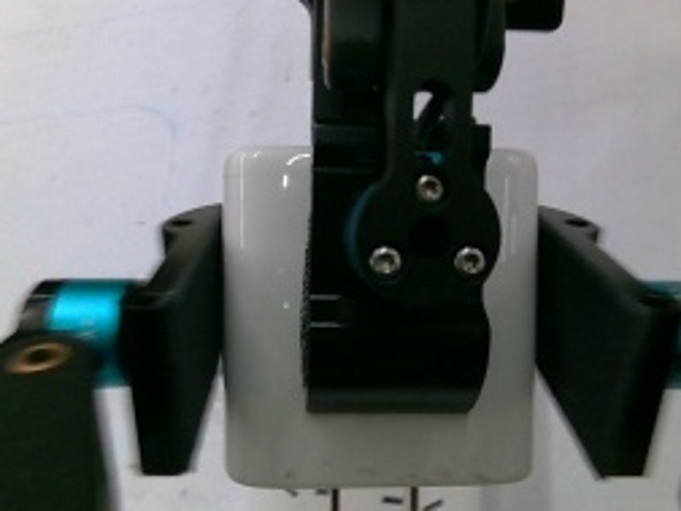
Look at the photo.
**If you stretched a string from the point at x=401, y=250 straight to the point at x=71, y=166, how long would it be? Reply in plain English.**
Somewhere around 12.4 in.

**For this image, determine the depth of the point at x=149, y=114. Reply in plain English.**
Depth: 13.4 in.

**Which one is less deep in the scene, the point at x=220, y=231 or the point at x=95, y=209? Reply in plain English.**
The point at x=220, y=231.

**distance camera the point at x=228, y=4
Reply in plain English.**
14.0 in or so.

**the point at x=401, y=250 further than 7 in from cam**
no

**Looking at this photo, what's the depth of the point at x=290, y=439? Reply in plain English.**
Close to 3.5 in.

